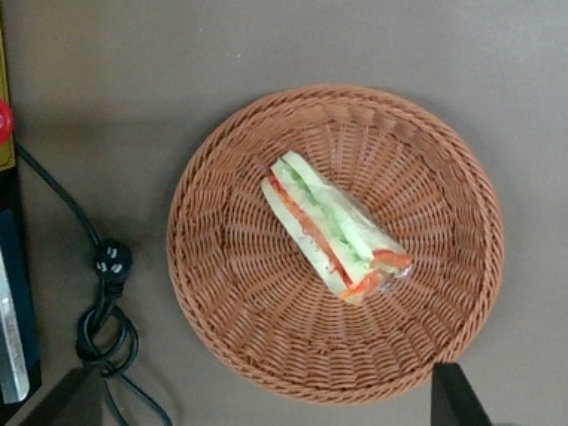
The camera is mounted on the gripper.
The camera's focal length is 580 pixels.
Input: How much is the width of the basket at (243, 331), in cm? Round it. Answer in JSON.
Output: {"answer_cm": 29}
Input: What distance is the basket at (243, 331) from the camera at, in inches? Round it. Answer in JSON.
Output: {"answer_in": 21}
